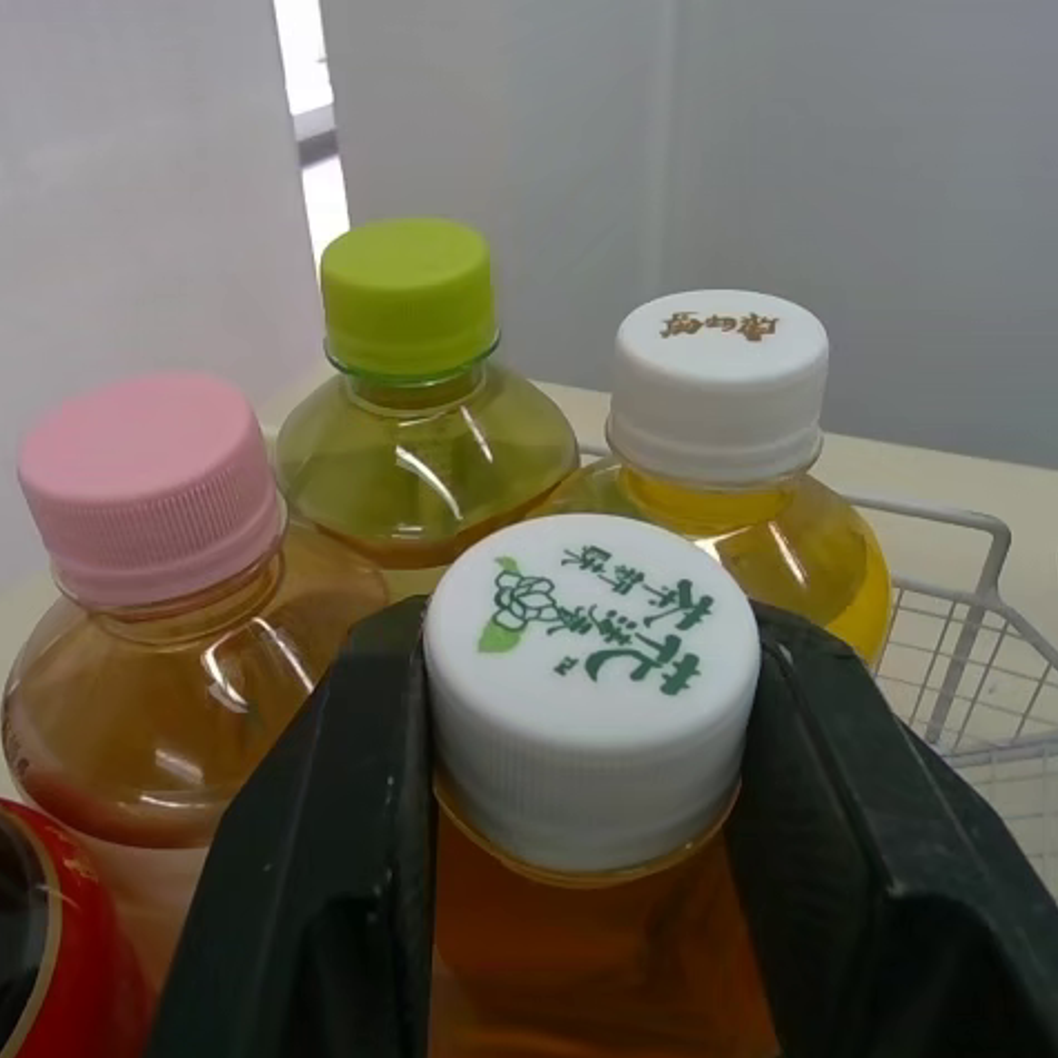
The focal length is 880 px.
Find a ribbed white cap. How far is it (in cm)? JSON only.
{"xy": [591, 644], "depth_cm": 7.9}
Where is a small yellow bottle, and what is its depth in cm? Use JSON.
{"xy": [720, 368], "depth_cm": 11.0}
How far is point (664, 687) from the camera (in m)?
0.07
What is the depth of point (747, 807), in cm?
8.0
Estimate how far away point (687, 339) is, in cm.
11.7
